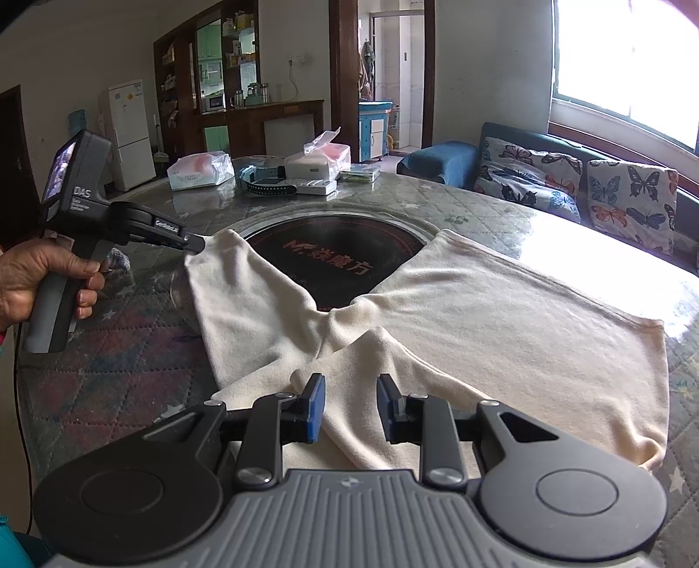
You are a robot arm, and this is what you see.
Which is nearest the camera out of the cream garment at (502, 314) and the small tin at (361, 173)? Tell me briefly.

That would be the cream garment.

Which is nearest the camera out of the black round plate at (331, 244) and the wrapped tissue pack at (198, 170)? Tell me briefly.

That would be the black round plate.

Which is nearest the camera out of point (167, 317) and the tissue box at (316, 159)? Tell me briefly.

That would be point (167, 317).

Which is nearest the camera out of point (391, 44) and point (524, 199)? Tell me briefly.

That would be point (524, 199).

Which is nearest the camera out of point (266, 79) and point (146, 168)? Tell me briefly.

That would be point (266, 79).

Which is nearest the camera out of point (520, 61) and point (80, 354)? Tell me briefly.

That would be point (80, 354).

